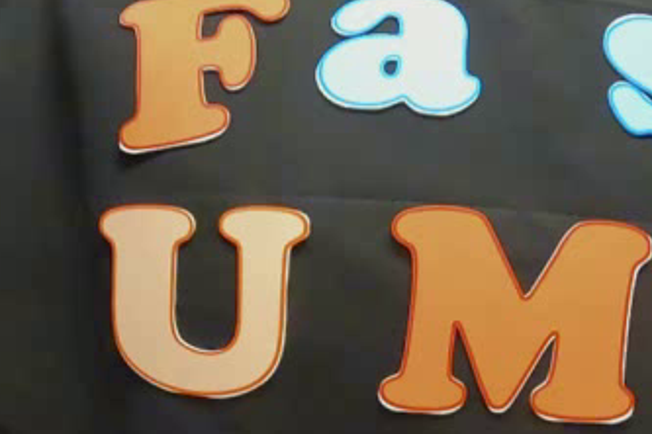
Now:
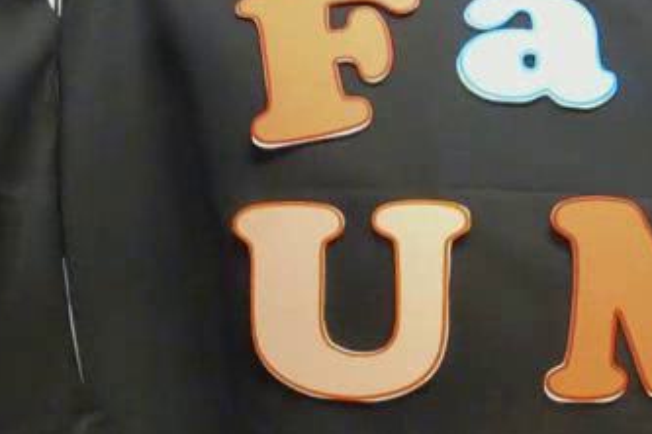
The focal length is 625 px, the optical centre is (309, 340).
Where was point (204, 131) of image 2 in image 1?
[84, 135]
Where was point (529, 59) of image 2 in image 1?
[391, 65]
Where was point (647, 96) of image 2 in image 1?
[513, 103]
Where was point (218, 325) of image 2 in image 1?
[91, 318]
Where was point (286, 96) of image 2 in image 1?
[153, 103]
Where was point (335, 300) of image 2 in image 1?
[185, 300]
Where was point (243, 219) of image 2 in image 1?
[108, 221]
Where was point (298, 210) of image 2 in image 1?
[154, 213]
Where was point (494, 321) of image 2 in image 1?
[335, 328]
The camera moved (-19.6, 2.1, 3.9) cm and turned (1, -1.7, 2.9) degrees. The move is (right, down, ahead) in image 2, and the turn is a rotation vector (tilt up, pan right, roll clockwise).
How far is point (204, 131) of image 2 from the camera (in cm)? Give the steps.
In image 1: (84, 135)
Lens distortion: too large to triangulate
Depth ≈ 89.5 cm
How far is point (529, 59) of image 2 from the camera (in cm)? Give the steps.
In image 1: (391, 65)
Lens distortion: too large to triangulate
Depth ≈ 77.4 cm
